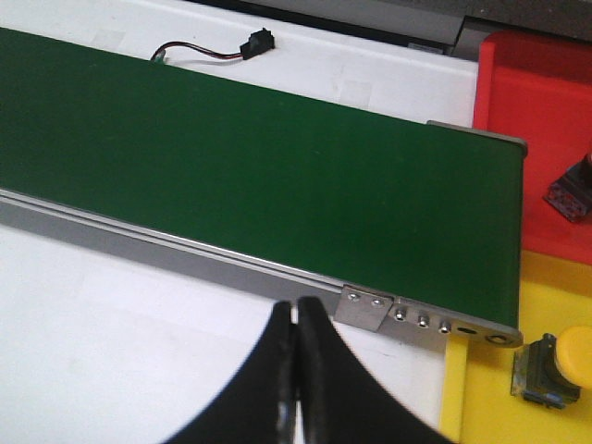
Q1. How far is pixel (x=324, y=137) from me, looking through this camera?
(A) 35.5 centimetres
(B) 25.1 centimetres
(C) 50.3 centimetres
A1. (A)

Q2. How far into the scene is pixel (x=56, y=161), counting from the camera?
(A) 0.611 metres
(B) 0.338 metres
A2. (B)

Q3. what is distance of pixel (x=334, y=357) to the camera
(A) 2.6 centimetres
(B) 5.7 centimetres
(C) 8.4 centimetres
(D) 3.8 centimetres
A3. (C)

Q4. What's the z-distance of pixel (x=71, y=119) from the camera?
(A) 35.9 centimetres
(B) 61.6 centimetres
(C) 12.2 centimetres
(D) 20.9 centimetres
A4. (A)

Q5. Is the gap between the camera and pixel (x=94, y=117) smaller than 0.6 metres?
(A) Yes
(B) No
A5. (A)

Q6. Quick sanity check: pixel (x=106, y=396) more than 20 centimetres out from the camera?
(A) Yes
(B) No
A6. (A)

